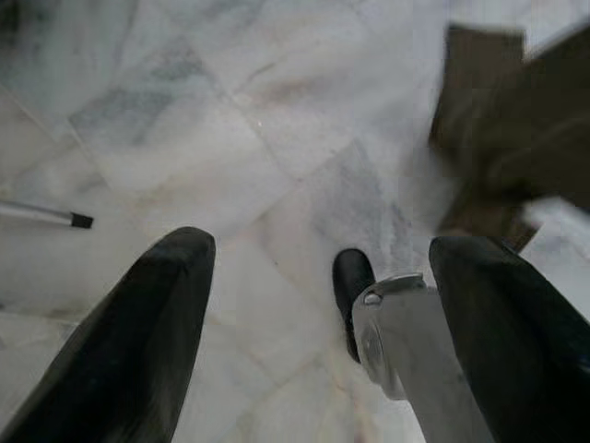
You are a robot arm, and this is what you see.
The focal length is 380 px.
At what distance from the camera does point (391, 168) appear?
65.7cm.
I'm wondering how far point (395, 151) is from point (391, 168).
3.0cm.
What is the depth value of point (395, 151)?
65.9cm.
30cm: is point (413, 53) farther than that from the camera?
Yes.
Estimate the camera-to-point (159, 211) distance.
65.5cm.
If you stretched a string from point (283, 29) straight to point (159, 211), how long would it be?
39.3cm.
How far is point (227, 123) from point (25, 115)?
37.2cm.
